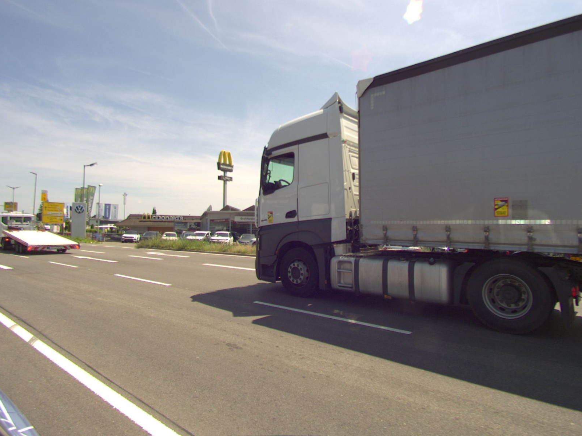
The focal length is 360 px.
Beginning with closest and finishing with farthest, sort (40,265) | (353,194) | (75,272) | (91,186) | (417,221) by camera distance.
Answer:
(417,221) < (353,194) < (75,272) < (40,265) < (91,186)

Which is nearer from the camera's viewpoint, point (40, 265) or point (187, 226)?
point (40, 265)

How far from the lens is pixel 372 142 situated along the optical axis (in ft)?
20.8

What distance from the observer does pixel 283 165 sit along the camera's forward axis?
7438 millimetres

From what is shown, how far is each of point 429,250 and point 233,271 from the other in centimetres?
633

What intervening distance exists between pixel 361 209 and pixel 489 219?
2017mm

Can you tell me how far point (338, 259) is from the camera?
6.83 m

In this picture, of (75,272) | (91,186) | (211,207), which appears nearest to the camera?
(75,272)

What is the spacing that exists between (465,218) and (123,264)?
12.5 m

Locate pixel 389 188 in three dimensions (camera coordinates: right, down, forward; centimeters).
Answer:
(164, -48, 604)

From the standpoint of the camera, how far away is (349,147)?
658cm

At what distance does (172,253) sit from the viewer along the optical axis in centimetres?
1977

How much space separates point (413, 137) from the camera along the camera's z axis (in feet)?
27.2

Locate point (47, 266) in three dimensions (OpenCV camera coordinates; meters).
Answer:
(-8.56, 1.65, 12.58)

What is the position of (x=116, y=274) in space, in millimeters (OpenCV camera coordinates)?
(-5115, 1607, 10564)

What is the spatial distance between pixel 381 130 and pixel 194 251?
15.9 meters

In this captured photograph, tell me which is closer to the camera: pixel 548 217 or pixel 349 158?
pixel 548 217

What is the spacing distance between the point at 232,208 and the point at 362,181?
3364 centimetres

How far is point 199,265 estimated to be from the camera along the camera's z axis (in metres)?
13.5

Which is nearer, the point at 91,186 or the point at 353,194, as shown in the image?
the point at 353,194

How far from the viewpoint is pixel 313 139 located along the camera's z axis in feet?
23.5

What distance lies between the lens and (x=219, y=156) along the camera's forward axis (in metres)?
55.2

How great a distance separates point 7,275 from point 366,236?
10175 mm
